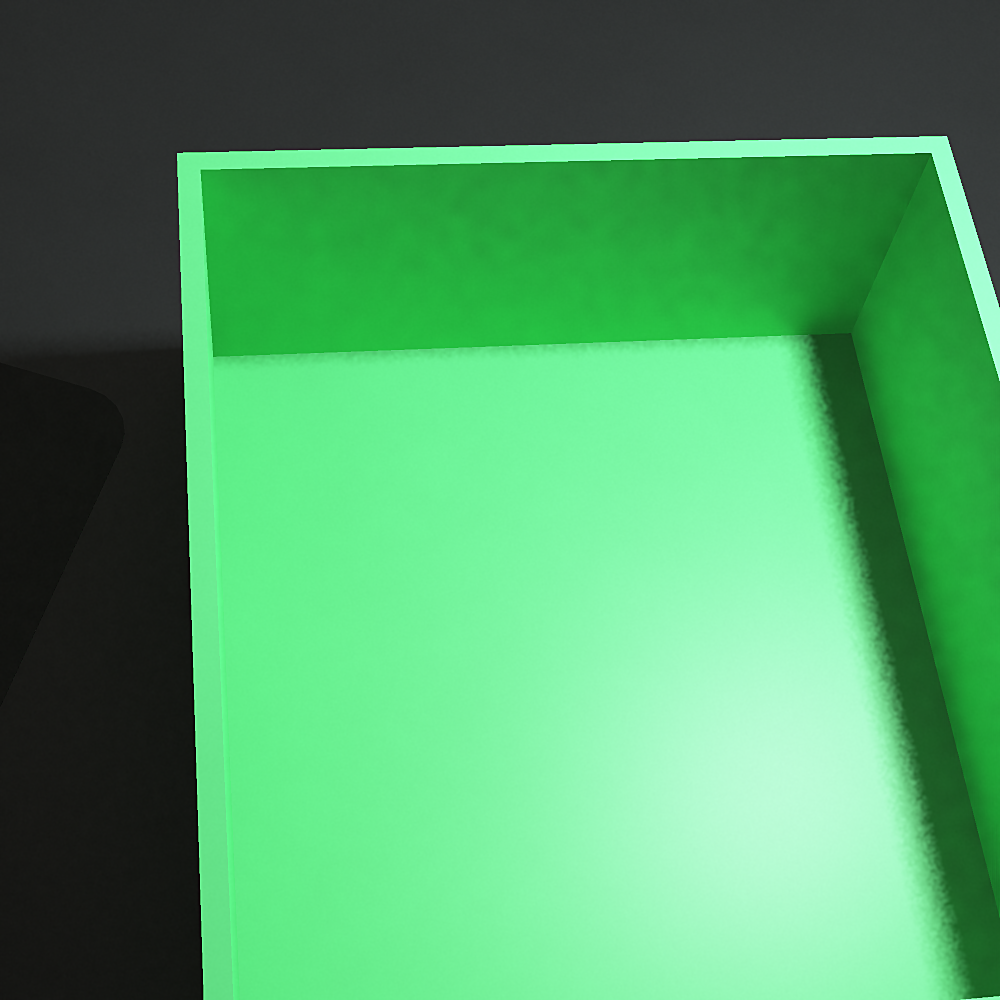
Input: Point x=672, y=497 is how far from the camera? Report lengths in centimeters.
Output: 54.4 cm
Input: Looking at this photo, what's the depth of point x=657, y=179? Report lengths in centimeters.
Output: 50.4 cm
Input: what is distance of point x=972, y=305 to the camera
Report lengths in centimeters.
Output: 48.5 cm
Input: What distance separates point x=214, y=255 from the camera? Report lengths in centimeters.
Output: 51.1 cm
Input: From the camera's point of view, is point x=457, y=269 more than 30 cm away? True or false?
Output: True
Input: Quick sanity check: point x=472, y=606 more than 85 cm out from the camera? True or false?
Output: False
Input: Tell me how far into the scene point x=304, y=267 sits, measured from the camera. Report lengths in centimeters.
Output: 52.1 cm
